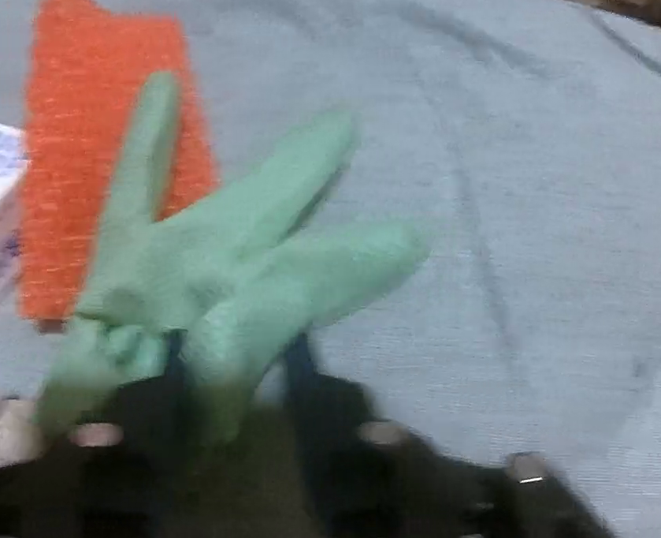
farther of the point at (x=150, y=295) and the point at (x=55, y=79)	point at (x=55, y=79)
farther from lens, the point at (x=212, y=438) or the point at (x=105, y=197)	point at (x=105, y=197)
the point at (x=633, y=373) z-depth (centimetres)	12.4
Euclidean the point at (x=55, y=79)–the point at (x=591, y=435) (centimetres)	20.5
range the point at (x=212, y=438) to the point at (x=105, y=197) (centimetres)	7.7
the point at (x=625, y=424) → the point at (x=633, y=373) length (centimetres)	1.6
